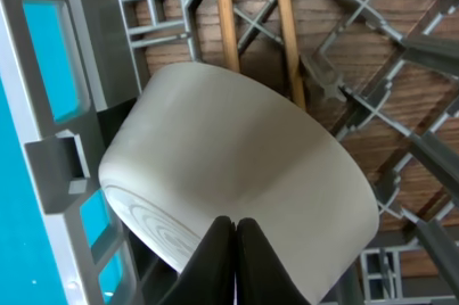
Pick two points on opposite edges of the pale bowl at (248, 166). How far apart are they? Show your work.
Real size ~ 10.0 cm
Edges: (126, 119), (353, 261)
Apparent size = sqrt((353 - 126)**2 + (261 - 119)**2) = 268 px
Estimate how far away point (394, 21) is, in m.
0.201
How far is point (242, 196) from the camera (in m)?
0.117
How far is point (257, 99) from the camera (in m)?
0.123
